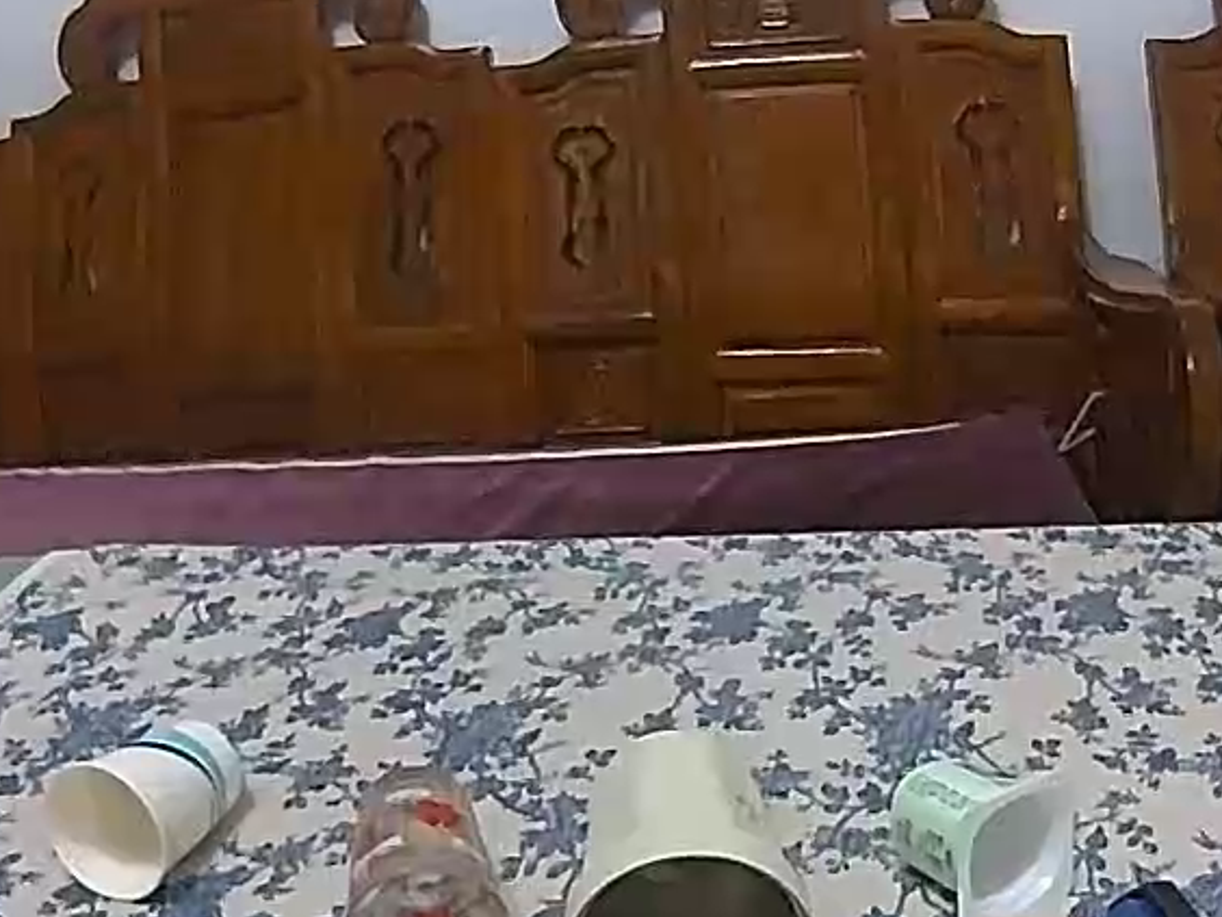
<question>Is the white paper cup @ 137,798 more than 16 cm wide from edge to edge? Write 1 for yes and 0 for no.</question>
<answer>0</answer>
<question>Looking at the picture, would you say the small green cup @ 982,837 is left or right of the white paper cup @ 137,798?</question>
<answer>right</answer>
